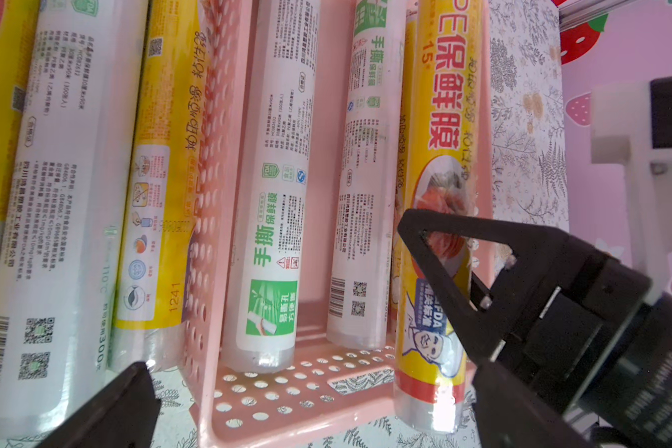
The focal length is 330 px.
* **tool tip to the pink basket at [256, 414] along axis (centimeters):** 5
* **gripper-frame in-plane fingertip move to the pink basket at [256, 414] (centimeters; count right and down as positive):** [-3, 10]
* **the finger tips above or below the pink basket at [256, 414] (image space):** above
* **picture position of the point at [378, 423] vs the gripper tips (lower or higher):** lower
